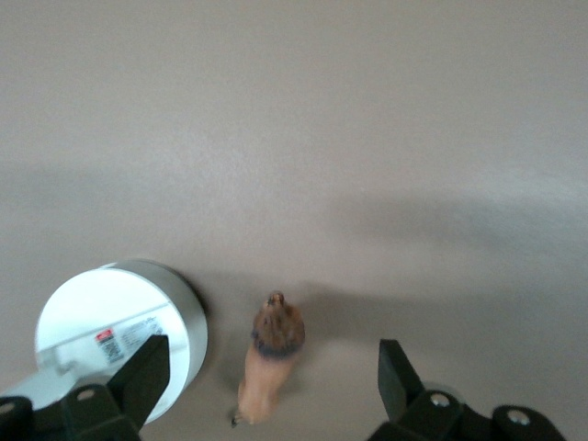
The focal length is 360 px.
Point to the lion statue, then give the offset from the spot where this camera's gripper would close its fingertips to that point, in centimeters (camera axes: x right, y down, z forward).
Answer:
(270, 357), offset (-0.5, 1.7, 4.7)

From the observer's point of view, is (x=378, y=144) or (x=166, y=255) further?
(x=166, y=255)

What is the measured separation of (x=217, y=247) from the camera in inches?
10.86

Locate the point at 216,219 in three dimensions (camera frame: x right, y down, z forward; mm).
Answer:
(-62, -4, 274)

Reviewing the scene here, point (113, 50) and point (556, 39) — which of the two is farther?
point (113, 50)

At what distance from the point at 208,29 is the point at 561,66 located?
0.252m

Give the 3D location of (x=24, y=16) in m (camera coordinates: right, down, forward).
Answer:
(-0.211, -0.162, 0.276)

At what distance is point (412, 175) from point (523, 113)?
0.087 meters

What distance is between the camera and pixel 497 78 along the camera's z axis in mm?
247

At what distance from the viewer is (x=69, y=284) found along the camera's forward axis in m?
0.251

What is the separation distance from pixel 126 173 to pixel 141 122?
41 millimetres

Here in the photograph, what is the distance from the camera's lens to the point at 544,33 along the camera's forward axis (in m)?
0.242

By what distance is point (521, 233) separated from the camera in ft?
0.833

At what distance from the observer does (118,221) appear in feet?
0.923

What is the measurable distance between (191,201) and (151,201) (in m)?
0.033

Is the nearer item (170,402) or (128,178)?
(170,402)

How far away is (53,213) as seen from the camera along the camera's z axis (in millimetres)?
286

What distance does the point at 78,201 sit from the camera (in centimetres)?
28.3
